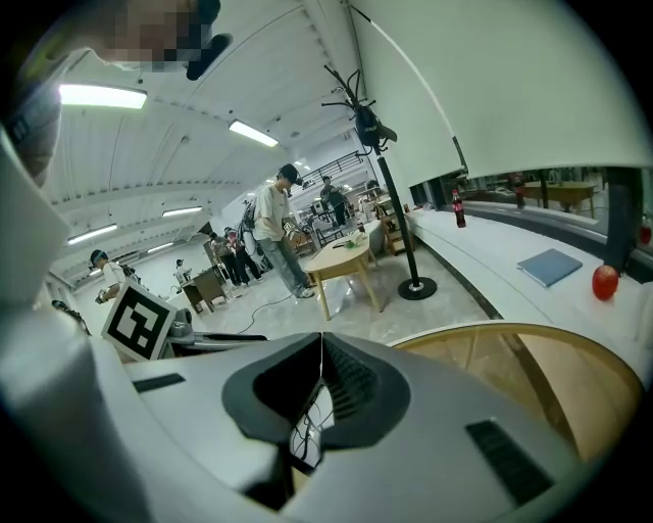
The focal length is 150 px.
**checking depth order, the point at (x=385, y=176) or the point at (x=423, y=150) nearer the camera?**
The point at (x=385, y=176) is the nearer one.

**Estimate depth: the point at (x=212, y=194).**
Depth: 364 cm.

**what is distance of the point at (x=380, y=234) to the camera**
About 201 cm from the camera.

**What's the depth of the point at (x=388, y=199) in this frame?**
Roughly 178 cm from the viewpoint.

